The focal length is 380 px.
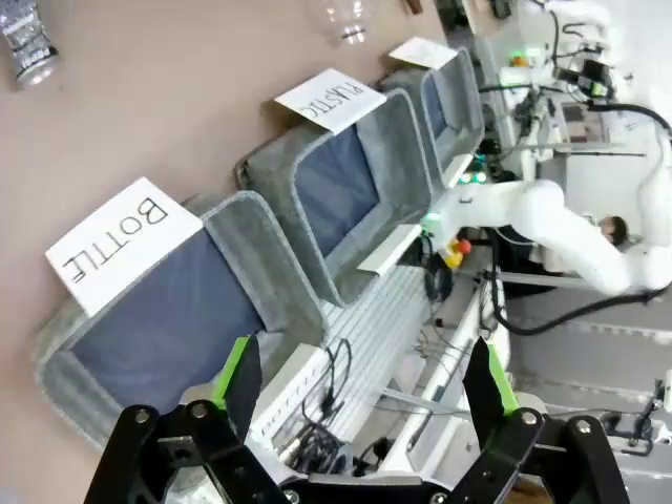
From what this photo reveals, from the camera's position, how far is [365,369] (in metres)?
0.918

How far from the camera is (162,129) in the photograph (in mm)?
374

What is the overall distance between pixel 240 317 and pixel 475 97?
2.283 feet

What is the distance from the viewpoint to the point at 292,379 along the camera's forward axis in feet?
1.407

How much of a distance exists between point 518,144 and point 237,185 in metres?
1.850

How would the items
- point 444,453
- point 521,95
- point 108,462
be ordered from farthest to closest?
point 521,95 → point 444,453 → point 108,462

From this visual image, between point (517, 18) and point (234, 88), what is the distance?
2.417 metres

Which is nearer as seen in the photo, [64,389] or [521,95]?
[64,389]

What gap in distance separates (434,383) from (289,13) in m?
0.963

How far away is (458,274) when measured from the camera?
3.975 ft

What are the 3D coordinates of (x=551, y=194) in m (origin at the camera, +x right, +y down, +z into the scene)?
(0.493, -0.144, 0.770)

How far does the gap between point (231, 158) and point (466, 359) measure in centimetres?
99.9

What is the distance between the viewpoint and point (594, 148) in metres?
2.289

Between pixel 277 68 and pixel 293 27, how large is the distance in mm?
80

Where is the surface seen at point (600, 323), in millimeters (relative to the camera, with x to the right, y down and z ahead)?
(2195, 552, 2612)

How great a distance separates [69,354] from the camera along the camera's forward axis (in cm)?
30.3

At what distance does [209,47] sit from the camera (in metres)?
0.400

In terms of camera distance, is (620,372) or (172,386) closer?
(172,386)

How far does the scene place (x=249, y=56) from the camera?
1.461 feet

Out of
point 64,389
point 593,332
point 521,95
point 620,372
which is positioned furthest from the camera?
point 593,332

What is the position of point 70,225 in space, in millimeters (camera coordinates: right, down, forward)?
(-260, -32, 310)

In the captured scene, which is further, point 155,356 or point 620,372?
point 620,372

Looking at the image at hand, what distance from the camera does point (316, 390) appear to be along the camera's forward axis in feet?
2.597
